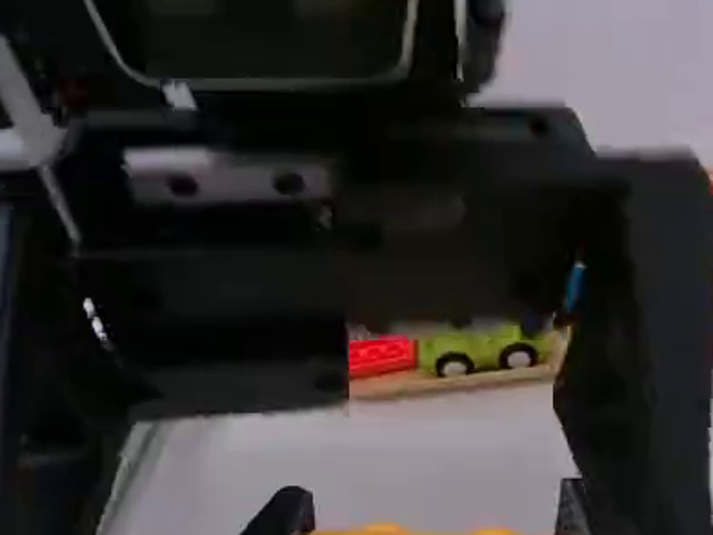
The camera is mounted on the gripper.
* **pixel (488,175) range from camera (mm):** 124
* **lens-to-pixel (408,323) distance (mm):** 155
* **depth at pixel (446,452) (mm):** 483
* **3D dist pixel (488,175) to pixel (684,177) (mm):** 36
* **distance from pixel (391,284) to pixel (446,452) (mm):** 364
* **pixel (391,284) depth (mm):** 144
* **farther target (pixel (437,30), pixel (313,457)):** pixel (313,457)
